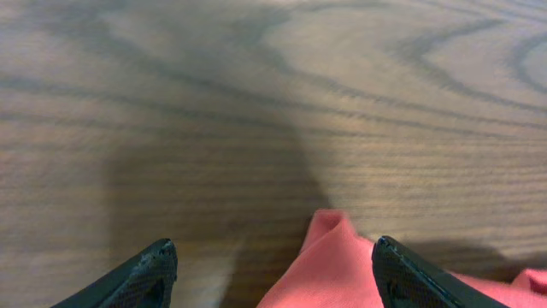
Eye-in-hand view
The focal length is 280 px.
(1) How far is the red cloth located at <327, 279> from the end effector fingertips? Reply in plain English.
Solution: Right now, the red cloth located at <327, 279> is 51 millimeters from the gripper tips.
